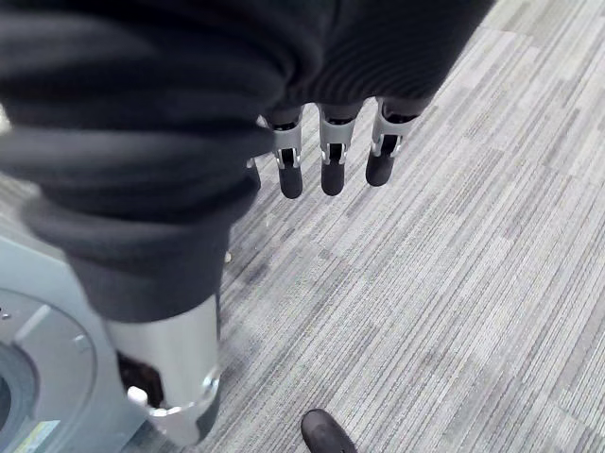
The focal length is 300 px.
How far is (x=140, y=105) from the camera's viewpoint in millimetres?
47

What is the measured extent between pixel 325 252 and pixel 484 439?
43.4cm

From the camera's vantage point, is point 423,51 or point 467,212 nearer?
point 423,51

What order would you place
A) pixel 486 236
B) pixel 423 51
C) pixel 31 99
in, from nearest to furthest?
pixel 31 99 < pixel 423 51 < pixel 486 236

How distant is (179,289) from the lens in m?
0.060

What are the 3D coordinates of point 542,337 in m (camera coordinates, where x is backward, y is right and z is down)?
(-0.543, 0.462, 0.176)

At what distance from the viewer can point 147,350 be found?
0.062m

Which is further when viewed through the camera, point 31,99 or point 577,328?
point 577,328

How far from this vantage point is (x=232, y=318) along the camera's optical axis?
2.177 ft

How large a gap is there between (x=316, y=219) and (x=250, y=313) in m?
0.274

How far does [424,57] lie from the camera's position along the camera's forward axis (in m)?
0.078

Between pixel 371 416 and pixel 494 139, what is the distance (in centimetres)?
70.8

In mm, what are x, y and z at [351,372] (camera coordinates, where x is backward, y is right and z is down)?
(-576, 121, 254)

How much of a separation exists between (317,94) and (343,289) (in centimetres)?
58.9

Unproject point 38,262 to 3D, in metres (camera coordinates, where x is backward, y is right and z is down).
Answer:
(-0.324, -0.271, 0.024)

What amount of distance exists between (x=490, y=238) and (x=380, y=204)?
0.784 ft

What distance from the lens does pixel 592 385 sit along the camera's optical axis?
0.496 meters

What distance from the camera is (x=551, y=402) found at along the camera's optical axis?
49.8cm

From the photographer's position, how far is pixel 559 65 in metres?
0.813

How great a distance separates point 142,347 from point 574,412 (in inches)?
27.95

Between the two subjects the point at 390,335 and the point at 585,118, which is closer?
the point at 390,335

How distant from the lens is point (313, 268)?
0.680 m

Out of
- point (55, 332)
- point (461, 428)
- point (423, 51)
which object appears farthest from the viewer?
point (461, 428)
